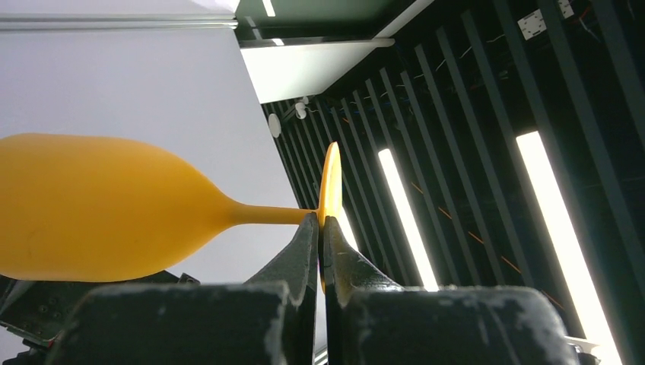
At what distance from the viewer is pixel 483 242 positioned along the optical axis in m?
1.713

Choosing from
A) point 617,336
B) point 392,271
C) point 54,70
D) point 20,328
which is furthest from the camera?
point 392,271

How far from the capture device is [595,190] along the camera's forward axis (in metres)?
1.304

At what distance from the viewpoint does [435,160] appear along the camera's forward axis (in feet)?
5.960

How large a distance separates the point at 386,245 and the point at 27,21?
84.56 inches

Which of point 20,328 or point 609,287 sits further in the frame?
point 609,287

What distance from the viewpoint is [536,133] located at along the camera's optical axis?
53.65 inches

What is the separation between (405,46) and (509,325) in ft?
6.694

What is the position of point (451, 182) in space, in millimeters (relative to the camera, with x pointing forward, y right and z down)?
(1806, 680, -3)

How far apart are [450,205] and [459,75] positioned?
68.1 centimetres

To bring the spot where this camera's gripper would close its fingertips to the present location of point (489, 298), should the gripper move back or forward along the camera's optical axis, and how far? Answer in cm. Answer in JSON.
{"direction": "back", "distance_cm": 11.6}

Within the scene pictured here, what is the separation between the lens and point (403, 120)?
1.954 m

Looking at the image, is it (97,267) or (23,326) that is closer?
(97,267)

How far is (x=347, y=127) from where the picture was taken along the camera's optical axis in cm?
243.1

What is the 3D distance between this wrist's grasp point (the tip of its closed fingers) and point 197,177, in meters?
0.074

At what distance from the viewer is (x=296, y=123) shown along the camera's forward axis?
284.7 cm

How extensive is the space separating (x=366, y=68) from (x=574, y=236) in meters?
1.432

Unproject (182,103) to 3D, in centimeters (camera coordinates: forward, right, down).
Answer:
(88.2, -39.2, -21.5)

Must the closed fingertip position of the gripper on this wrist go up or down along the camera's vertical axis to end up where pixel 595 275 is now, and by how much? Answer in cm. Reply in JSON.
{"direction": "down", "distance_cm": 34.3}

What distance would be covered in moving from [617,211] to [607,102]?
0.418m

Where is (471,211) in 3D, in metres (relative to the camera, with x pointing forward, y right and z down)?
(1.794, 0.785, 0.155)

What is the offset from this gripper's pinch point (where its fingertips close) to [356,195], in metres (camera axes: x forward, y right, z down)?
(2.387, 0.222, 0.076)

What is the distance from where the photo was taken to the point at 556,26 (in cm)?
125.1

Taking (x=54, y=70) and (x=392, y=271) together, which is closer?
(x=54, y=70)

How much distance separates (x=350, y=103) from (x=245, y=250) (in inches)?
66.14

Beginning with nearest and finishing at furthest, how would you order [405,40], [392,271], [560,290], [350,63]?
[560,290], [405,40], [350,63], [392,271]

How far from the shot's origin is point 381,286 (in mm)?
75
